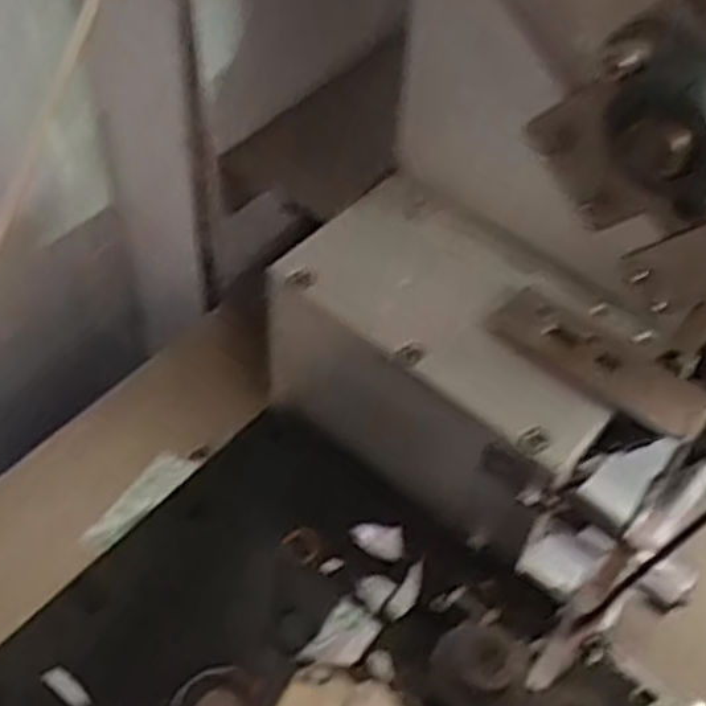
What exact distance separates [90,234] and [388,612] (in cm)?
38.3

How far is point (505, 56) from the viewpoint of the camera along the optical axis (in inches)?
18.28

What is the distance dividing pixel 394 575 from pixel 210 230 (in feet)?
0.942

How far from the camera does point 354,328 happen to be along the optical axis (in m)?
0.504

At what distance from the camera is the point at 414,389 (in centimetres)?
49.6

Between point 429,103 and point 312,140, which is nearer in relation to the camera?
point 429,103

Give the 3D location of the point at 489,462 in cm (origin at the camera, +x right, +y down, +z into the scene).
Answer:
(7.2, 5.7, 49.3)

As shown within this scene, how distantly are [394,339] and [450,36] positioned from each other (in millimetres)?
158

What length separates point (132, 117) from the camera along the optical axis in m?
0.637

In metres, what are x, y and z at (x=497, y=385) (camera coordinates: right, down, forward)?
(0.076, 0.017, 0.489)

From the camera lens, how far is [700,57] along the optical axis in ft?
1.302

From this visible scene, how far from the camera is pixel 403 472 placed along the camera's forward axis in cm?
55.6

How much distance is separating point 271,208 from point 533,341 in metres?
0.224

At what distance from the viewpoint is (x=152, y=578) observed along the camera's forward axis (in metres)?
0.548

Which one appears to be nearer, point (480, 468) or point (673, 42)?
point (673, 42)

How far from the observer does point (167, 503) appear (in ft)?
1.908

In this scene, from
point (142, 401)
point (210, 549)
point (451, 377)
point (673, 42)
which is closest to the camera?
point (673, 42)

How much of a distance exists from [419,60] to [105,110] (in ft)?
0.824

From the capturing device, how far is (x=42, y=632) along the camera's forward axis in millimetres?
518

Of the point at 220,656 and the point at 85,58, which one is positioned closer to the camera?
the point at 220,656

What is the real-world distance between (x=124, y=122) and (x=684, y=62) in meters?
0.391

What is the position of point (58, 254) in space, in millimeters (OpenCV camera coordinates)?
(-235, -79, 741)

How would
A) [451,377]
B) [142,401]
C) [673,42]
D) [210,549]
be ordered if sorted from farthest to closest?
[142,401] → [210,549] → [451,377] → [673,42]
